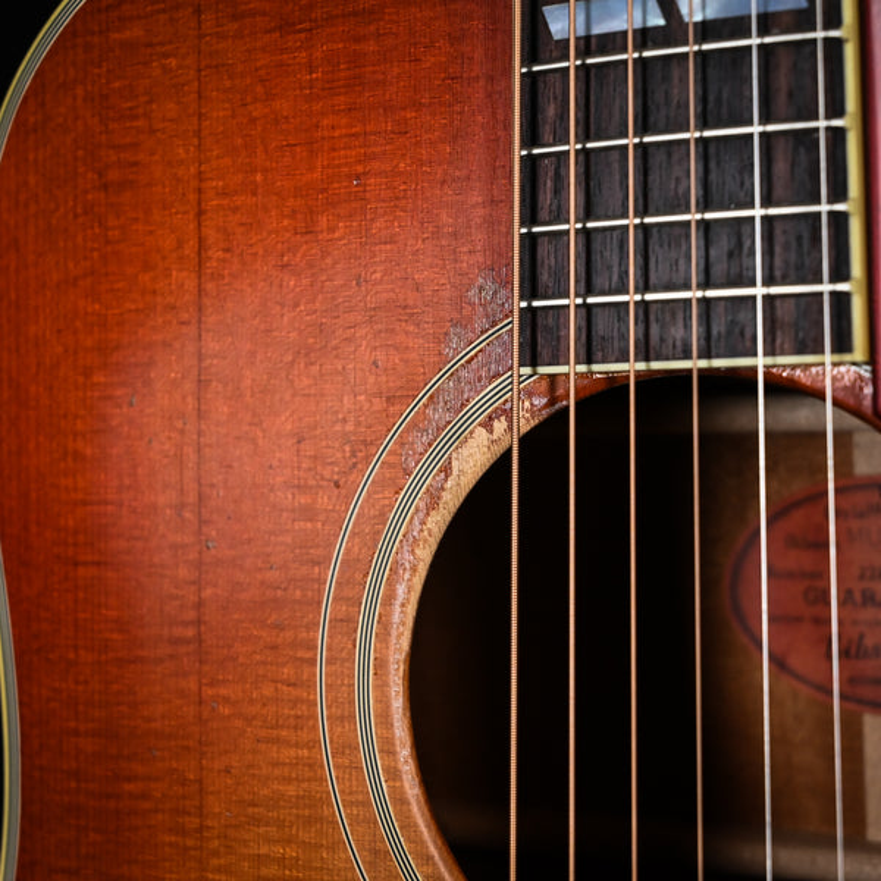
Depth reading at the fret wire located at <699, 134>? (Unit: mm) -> 259 mm
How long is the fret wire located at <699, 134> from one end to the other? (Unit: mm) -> 53 mm
